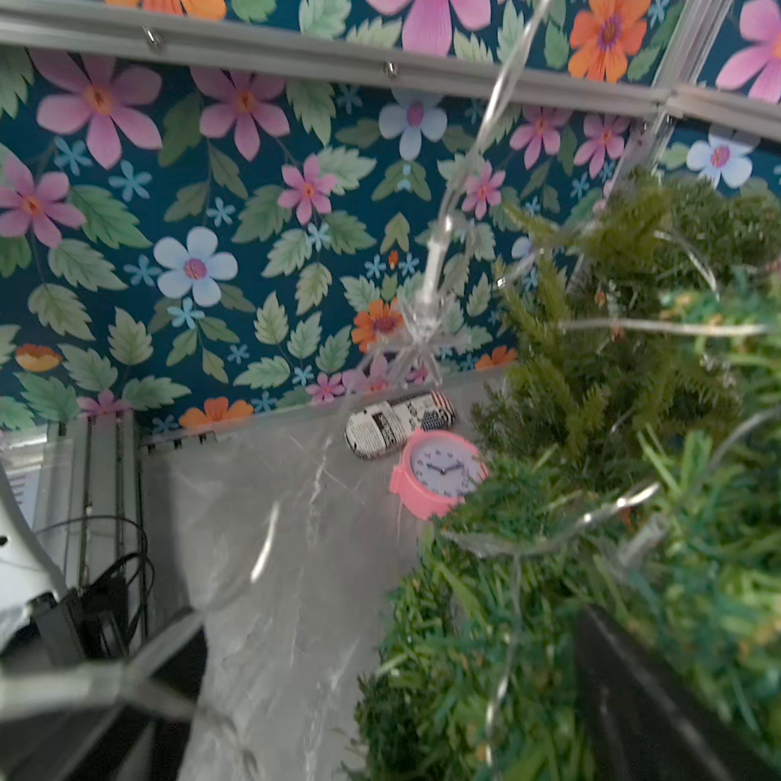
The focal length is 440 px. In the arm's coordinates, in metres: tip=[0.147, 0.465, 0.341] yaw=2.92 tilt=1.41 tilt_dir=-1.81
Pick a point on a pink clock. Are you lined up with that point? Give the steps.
Pink clock: at (442, 470)
Spot straight below the gripper: below the image
Error right in the image: about 0.114 m
Error up in the image: about 0.326 m
Image right, in the arm's axes = (cos(yaw), sin(yaw)) = (cos(2.92), sin(2.92)) = (-0.976, 0.220)
Image up, in the arm's axes = (-sin(yaw), cos(yaw)) = (-0.220, -0.976)
Move = error right * image right + error up * image up = 0.114 * (-0.976, 0.220) + 0.326 * (-0.220, -0.976) = (-0.183, -0.293) m
Target = tip + move = (0.147, 0.465) + (-0.183, -0.293) = (-0.036, 0.172) m
Length of the move = sqrt((-0.183)^2 + (-0.293)^2) = 0.345 m
Lined up (within 0.02 m)? 0.345 >= 0.02, so no
